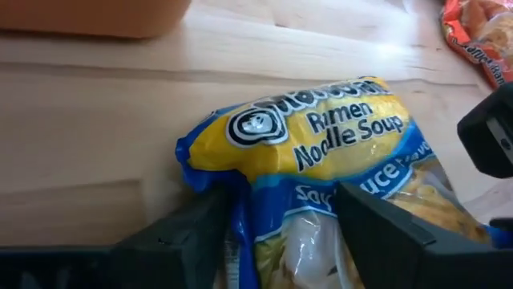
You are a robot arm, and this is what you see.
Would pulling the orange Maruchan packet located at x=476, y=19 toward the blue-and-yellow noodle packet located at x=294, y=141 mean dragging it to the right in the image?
no
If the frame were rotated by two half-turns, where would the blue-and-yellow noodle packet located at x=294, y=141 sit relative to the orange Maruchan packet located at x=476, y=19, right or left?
left
